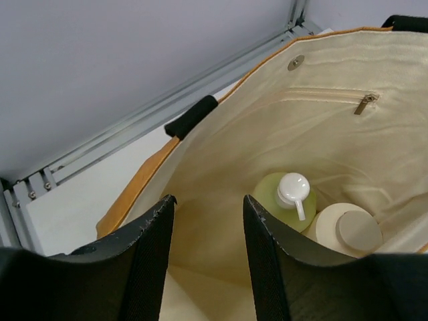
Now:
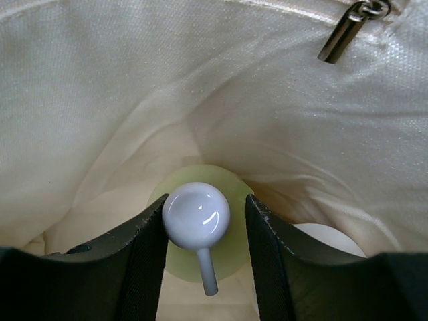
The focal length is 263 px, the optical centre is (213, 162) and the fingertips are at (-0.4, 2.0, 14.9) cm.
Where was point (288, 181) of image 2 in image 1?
[331, 180]
